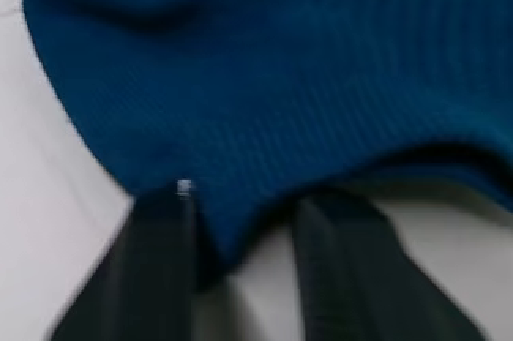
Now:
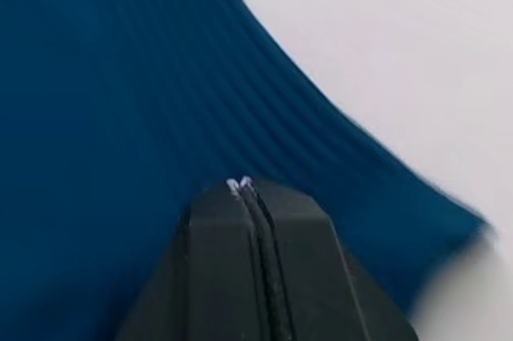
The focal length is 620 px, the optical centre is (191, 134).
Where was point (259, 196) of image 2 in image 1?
on the gripper
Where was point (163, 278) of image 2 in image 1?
on the gripper
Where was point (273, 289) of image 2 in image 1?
on the gripper
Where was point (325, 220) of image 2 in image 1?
on the gripper
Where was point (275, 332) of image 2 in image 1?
on the gripper
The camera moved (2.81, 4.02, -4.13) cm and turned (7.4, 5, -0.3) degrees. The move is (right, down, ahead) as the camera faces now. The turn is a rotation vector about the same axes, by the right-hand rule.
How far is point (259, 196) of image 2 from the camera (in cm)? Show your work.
Match in image 1: it moves with the camera, so can't triangulate
Estimated depth ≈ 8.4 cm
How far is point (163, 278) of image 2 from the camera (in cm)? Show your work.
Match in image 1: it moves with the camera, so can't triangulate
Estimated depth ≈ 7.0 cm
